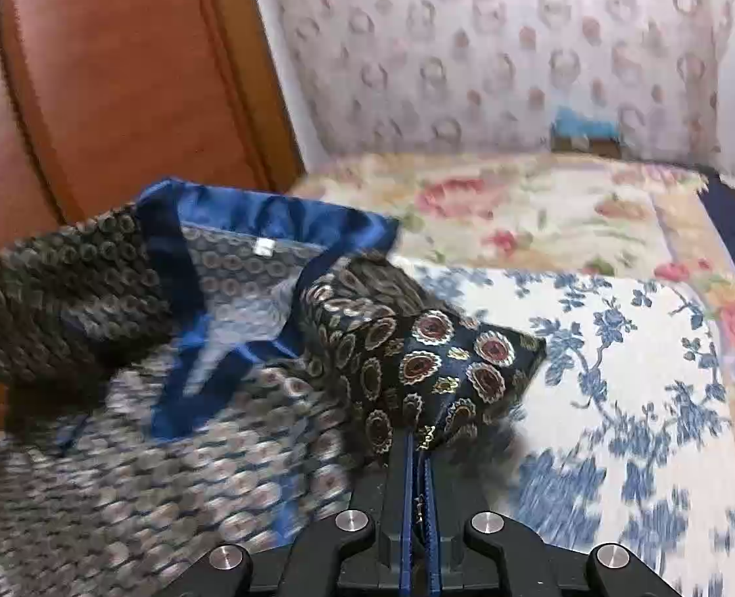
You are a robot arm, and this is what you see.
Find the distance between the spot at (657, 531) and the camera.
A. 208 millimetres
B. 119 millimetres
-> B
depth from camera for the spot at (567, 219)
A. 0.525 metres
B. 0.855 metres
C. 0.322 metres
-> B
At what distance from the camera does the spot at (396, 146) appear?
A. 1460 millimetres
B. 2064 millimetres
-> B
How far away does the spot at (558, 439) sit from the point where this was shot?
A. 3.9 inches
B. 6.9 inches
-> B
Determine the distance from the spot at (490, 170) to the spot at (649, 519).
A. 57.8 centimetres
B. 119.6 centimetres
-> B
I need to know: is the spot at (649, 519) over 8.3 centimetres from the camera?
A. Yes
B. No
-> A
